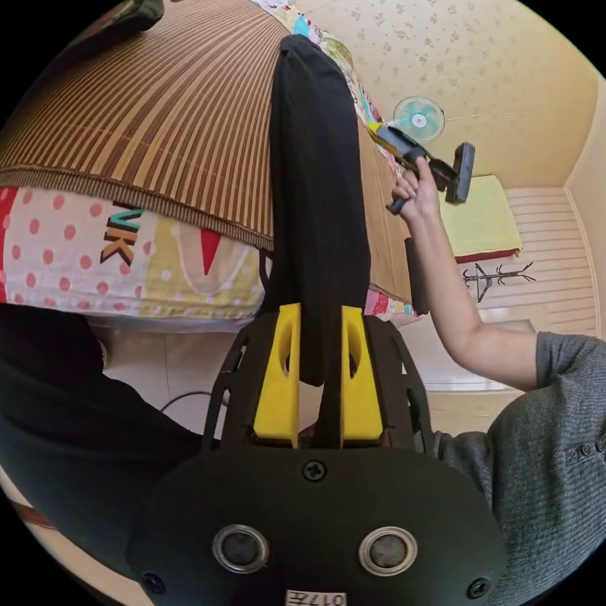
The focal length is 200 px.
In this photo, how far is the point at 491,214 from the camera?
2.074 meters

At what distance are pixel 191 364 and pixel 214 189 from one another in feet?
3.329

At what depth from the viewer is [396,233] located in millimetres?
1093

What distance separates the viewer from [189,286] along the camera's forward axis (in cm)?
22.3

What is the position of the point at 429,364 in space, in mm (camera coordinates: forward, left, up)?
(3071, -2221, -1083)

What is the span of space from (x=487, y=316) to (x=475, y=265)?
84.5 centimetres

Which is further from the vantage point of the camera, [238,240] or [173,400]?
[173,400]

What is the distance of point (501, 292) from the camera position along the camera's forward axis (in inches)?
90.10

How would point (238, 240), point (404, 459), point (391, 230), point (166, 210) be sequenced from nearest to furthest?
point (404, 459) < point (166, 210) < point (238, 240) < point (391, 230)

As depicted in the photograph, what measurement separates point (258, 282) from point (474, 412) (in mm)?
2175

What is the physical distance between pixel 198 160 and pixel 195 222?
0.282 ft

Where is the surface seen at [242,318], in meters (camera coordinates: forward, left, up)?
(0.316, 0.095, -0.023)

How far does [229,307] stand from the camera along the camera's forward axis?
0.924ft

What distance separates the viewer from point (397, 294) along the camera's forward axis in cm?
92.0

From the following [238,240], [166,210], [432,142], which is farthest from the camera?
[432,142]

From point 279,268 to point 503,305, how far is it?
3774mm

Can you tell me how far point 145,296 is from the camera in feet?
0.622

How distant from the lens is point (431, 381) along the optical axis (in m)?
3.004

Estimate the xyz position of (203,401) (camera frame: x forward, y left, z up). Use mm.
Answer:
(995, 567, -535)

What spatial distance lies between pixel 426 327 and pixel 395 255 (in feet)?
9.308

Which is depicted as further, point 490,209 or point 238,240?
point 490,209

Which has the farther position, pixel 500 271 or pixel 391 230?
pixel 500 271

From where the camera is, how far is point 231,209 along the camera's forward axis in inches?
9.53
